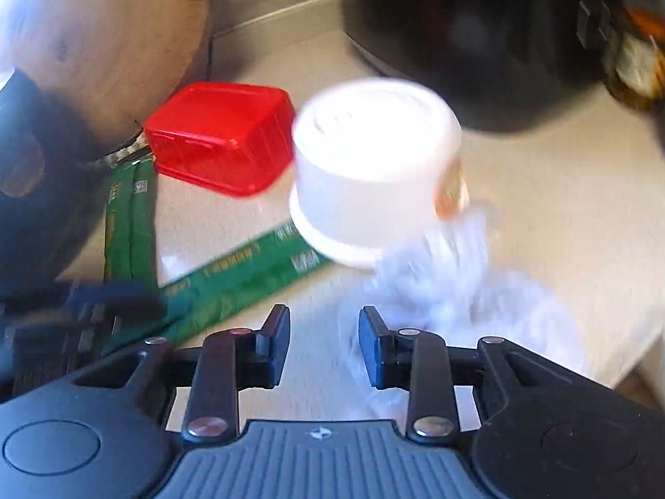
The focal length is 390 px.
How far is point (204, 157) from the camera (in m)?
0.331
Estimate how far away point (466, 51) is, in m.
0.290
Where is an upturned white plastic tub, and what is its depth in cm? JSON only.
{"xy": [376, 164], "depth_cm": 22.4}
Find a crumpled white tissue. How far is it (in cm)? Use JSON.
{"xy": [446, 288], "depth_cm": 20.4}
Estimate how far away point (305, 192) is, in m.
0.266
